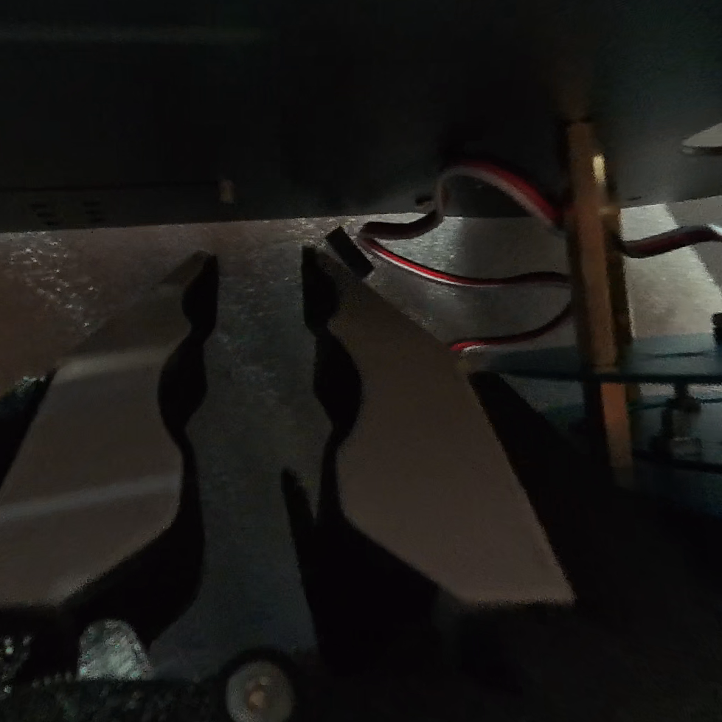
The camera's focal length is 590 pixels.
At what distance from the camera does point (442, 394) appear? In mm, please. 94mm
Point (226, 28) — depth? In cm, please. 5.8cm
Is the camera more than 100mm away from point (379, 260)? Yes
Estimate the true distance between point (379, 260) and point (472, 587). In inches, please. 4.4in
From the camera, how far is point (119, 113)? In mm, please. 72mm
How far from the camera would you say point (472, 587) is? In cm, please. 6.9cm
